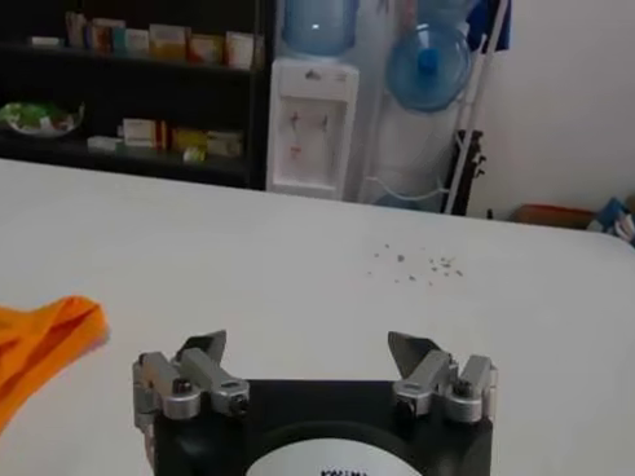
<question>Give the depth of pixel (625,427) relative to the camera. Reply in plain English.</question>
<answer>Pixel (625,427) lies at roughly 33.7 cm from the camera.</answer>
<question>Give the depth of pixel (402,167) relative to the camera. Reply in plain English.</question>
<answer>Pixel (402,167) lies at roughly 193.2 cm from the camera.</answer>
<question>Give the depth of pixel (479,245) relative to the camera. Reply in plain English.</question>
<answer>Pixel (479,245) lies at roughly 57.8 cm from the camera.</answer>
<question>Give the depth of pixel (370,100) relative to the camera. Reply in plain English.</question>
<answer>Pixel (370,100) lies at roughly 176.2 cm from the camera.</answer>
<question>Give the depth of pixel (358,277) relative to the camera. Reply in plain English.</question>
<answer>Pixel (358,277) lies at roughly 47.5 cm from the camera.</answer>
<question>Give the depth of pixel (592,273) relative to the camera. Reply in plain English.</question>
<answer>Pixel (592,273) lies at roughly 54.3 cm from the camera.</answer>
